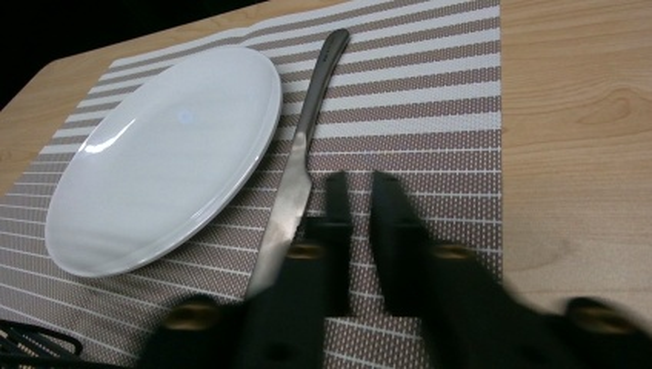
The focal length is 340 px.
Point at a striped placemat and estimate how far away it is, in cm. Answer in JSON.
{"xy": [431, 100], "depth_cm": 18.8}
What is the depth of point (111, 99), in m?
0.368
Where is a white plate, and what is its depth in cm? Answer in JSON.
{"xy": [165, 154], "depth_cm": 25.4}
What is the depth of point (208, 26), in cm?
37.6
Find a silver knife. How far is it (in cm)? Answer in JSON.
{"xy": [296, 169], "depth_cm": 19.4}
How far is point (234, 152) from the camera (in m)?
0.220
